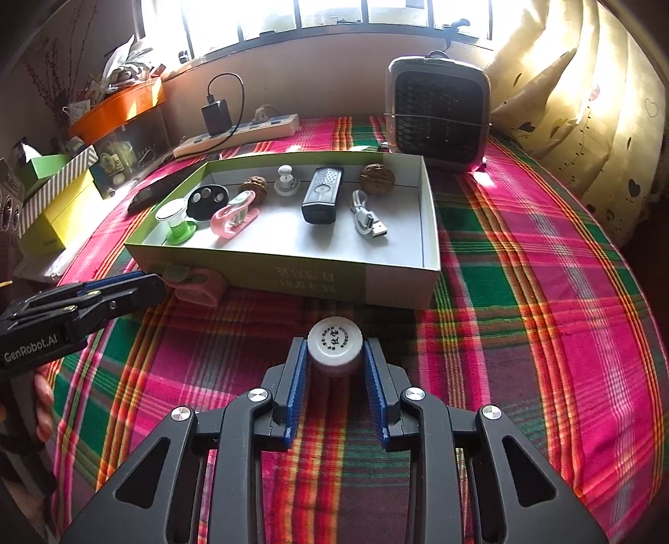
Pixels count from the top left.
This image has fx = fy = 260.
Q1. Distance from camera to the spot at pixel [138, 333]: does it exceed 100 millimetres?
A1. Yes.

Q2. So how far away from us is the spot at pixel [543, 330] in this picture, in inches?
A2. 4.9

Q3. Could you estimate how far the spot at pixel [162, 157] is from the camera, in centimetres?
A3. 48.3

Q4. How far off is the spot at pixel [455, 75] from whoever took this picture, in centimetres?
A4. 17.2

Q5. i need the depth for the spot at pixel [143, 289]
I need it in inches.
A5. 4.8

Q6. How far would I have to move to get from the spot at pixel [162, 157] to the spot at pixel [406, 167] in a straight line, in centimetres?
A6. 59.5

